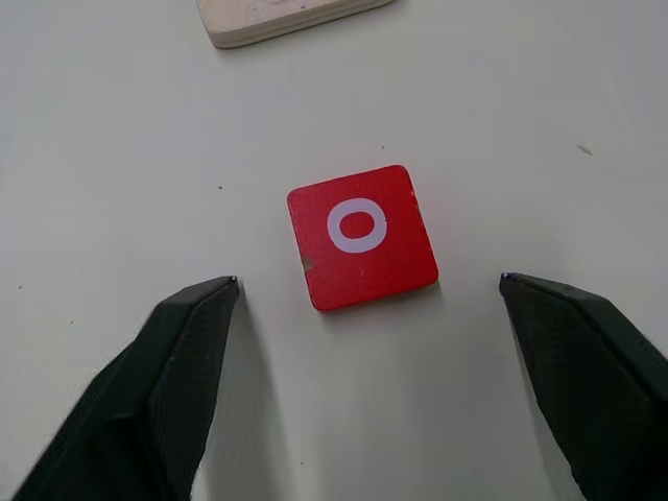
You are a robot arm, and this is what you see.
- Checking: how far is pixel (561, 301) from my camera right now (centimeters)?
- About 7.7 cm.
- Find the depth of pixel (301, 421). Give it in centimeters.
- Maybe 9.9 cm.
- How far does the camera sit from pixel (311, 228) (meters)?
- 0.098 m from the camera.
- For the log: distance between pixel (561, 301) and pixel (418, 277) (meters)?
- Close to 0.030 m.
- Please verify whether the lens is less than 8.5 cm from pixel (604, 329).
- yes
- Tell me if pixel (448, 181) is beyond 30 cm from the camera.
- no
